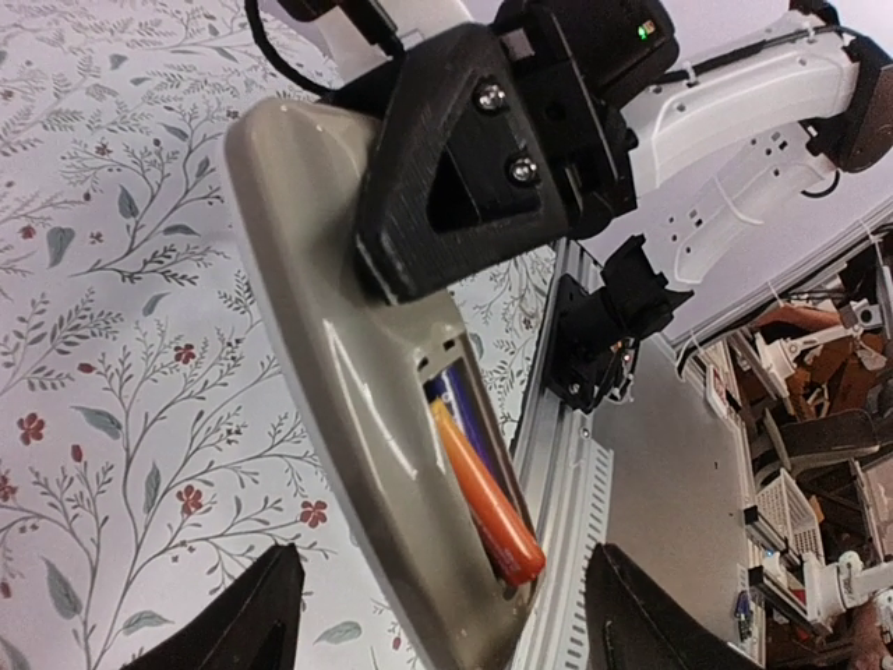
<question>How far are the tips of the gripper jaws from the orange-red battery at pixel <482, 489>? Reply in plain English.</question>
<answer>Straight-line range from the fingertips to the orange-red battery at pixel <482, 489>: 0.022m.</answer>
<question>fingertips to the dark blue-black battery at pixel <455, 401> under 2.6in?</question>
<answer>Yes</answer>
